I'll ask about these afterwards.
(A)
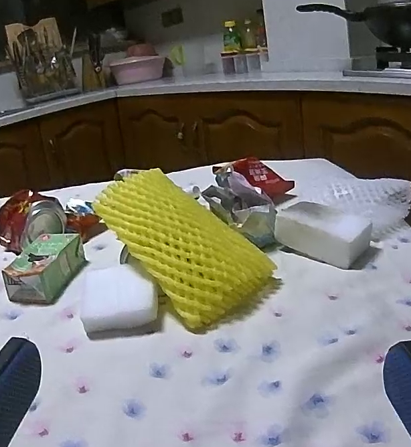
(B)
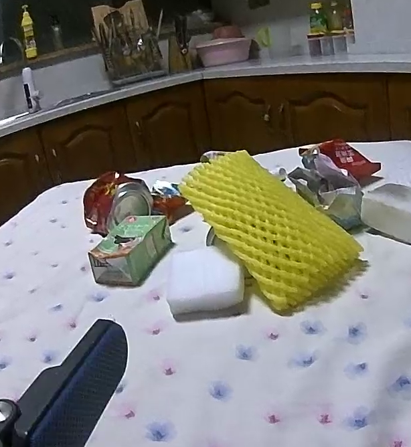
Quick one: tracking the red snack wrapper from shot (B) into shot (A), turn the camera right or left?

left

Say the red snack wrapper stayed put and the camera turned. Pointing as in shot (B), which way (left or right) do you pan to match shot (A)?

right

